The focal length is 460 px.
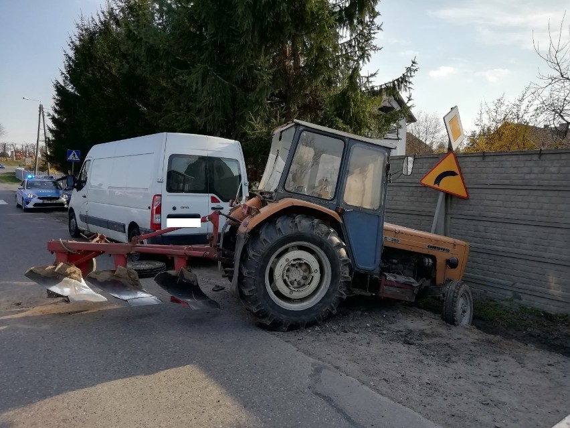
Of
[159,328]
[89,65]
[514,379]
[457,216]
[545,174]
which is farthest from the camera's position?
[89,65]

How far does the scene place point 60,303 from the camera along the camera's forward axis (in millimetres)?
5988

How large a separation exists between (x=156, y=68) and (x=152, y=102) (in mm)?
2882

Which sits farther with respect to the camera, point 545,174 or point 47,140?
point 47,140

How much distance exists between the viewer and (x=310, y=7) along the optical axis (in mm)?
10742

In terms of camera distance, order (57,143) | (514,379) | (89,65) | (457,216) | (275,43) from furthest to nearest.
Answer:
(57,143) > (89,65) > (275,43) > (457,216) > (514,379)

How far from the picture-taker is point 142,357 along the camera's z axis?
4348 millimetres

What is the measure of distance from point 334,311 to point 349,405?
1.80 m

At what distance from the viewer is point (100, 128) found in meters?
20.4

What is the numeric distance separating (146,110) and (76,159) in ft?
27.1

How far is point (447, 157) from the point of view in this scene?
300 inches

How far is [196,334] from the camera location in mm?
5016

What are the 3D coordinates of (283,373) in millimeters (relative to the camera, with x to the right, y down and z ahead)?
(-9, 1422, 4094)

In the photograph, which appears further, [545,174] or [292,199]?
[545,174]

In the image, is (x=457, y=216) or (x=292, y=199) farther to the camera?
(x=457, y=216)

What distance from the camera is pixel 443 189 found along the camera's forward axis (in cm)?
763

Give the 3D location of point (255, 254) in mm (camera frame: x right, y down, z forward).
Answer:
(-325, 438, 5004)

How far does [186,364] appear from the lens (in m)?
4.22

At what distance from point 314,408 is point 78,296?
3.07 metres

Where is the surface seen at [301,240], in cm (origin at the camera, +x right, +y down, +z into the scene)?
(18, 30, 516)

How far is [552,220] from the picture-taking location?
21.1 feet

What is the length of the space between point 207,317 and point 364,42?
890 cm

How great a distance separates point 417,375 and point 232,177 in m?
5.88
